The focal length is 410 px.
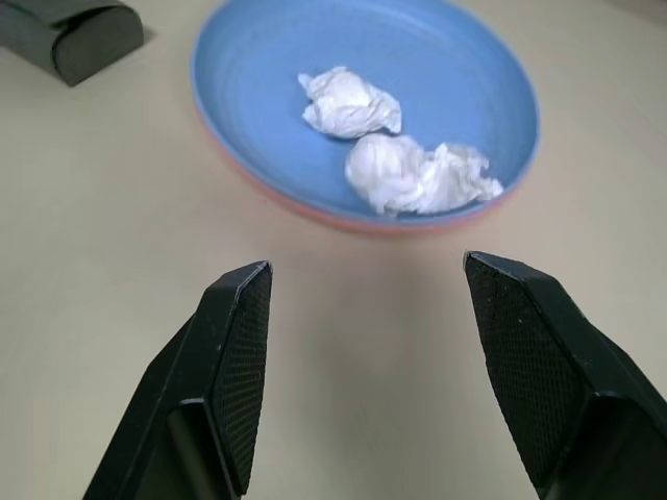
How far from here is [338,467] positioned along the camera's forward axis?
0.134 metres

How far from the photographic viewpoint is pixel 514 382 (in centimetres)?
7.6

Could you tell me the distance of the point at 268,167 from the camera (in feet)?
0.699

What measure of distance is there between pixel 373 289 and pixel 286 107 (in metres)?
0.121

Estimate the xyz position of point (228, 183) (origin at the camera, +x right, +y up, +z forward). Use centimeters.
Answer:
(-5.1, 3.4, 21.4)

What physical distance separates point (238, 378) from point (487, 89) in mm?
268

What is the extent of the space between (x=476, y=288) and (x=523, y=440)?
0.035 meters

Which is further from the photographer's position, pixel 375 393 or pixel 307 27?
pixel 307 27

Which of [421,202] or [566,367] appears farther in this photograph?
[421,202]

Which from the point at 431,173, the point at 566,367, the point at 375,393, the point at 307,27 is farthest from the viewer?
the point at 307,27

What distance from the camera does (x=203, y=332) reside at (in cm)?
6.7

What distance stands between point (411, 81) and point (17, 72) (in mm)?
235

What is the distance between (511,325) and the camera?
7.7 centimetres

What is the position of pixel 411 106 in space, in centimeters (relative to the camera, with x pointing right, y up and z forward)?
(5.2, 9.0, 26.1)

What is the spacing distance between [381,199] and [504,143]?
0.097 meters

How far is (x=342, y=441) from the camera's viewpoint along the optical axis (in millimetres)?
140

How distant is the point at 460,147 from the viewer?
8.79 inches

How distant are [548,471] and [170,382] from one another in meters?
0.061

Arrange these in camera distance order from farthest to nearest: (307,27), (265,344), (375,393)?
(307,27) → (375,393) → (265,344)

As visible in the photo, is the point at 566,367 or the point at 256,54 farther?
the point at 256,54

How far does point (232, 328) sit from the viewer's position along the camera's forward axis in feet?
0.224

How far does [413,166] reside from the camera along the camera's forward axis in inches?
8.01

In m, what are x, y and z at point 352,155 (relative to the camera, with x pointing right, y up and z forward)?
(0.013, 0.047, 0.211)
